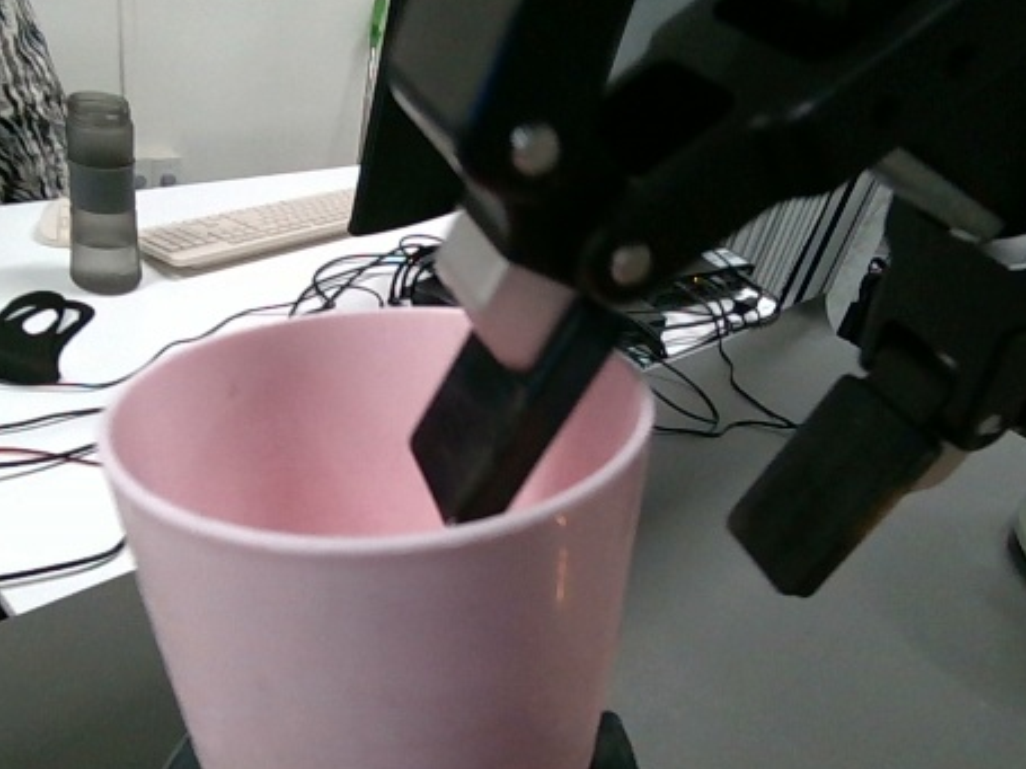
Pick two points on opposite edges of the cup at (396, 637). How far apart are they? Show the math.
Actual size ≈ 5.8 cm
Edge pixels: (143, 596), (608, 672)
Size in pixels = √((608 - 143)² + (672 - 596)²) = 471 px
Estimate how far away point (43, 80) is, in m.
1.396
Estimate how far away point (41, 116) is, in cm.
138.8
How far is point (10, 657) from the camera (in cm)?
60.1
